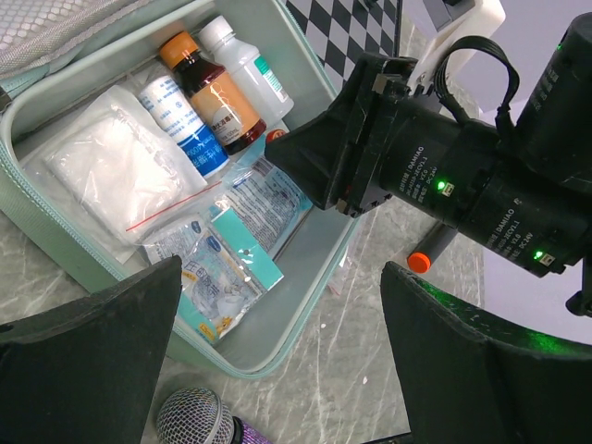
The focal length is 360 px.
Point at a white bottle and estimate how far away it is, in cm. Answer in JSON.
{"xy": [241, 59], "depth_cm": 31.6}
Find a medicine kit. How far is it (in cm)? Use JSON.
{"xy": [87, 53], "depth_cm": 19.5}
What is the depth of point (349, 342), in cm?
44.4
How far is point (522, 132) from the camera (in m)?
0.163
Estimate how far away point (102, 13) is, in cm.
19.0
